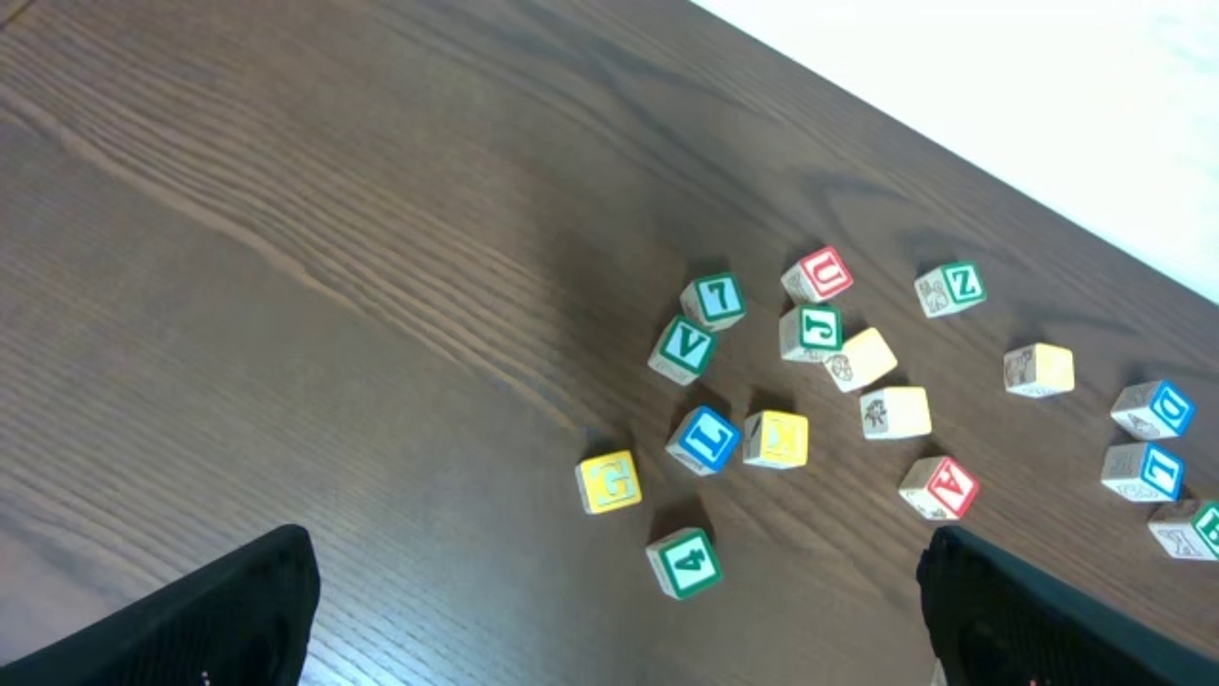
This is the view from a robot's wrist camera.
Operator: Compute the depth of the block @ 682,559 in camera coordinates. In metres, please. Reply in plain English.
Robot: Measured from the camera, the block @ 682,559 is 0.350 m away.
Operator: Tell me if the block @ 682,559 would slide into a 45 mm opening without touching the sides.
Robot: yes
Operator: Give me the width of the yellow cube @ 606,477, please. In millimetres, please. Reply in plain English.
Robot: The real width of the yellow cube @ 606,477 is roughly 33 mm.
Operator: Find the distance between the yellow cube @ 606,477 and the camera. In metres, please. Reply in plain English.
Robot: The range from the camera to the yellow cube @ 606,477 is 0.354 m.
